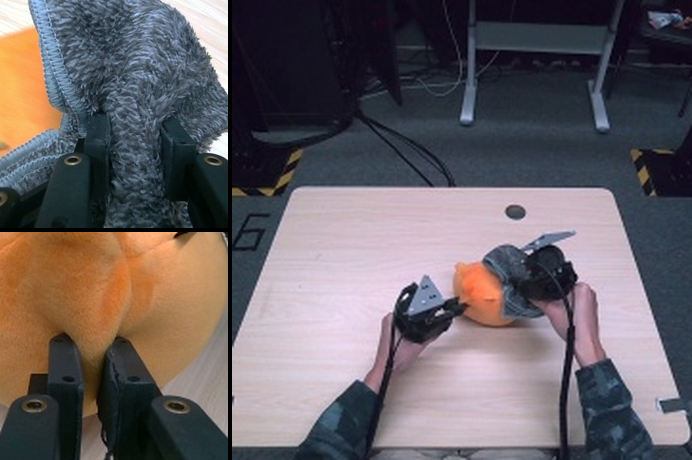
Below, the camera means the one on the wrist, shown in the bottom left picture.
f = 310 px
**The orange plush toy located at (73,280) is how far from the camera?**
The range from the camera to the orange plush toy located at (73,280) is 89 mm.

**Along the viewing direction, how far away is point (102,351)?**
From the viewpoint of this photo, point (102,351) is 95 mm away.

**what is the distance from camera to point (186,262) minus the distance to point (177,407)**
The range offset of point (186,262) beyond point (177,407) is 30 mm.

